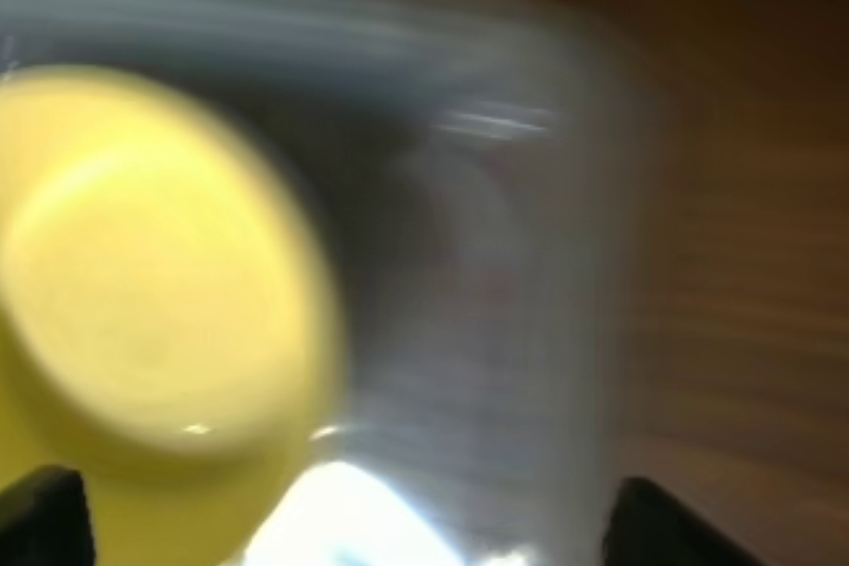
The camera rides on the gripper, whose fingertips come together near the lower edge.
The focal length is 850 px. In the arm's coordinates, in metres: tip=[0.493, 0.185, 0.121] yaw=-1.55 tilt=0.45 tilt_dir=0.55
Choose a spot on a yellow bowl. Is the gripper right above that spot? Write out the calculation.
Yellow bowl: pixel (81, 302)
Going straight down, the gripper lands at: (456, 343)
Error right in the image ≈ -0.092 m
Error up in the image ≈ 0.012 m
Image right, in the arm's axes = (cos(yaw), sin(yaw)) = (cos(-1.55), sin(-1.55)) = (0.021, -1.000)
Image up, in the arm's axes = (-sin(yaw), cos(yaw)) = (1.000, 0.021)
Move = error right × image right + error up × image up = -0.092 × (0.021, -1.000) + 0.012 × (1.000, 0.021) = (0.010, 0.092) m
Target = tip + move = (0.493, 0.185) + (0.010, 0.092) = (0.503, 0.277) m
Distance to move = √(0.010² + 0.092²) = 0.093 m
Lined up (within 0.02 m)? 0.093 ≥ 0.02, so no
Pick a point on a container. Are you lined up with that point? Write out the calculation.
Container: pixel (424, 92)
Going straight down, the gripper lands at: (456, 343)
Error right in the image ≈ -0.009 m
Error up in the image ≈ 0.066 m
Image right, in the arm's axes = (cos(yaw), sin(yaw)) = (cos(-1.55), sin(-1.55)) = (0.021, -1.000)
Image up, in the arm's axes = (-sin(yaw), cos(yaw)) = (1.000, 0.021)
Move = error right × image right + error up × image up = -0.009 × (0.021, -1.000) + 0.066 × (1.000, 0.021) = (0.066, 0.010) m
Target = tip + move = (0.493, 0.185) + (0.066, 0.010) = (0.559, 0.195) m
Distance to move = √(0.066² + 0.010²) = 0.067 m
Lined up (within 0.02 m)? 0.067 ≥ 0.02, so no
